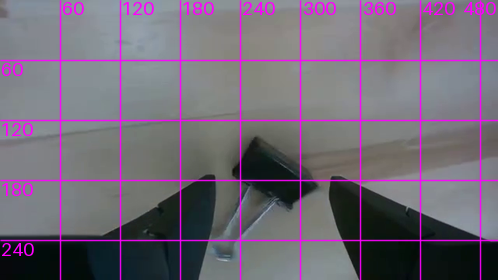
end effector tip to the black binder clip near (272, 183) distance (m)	0.005
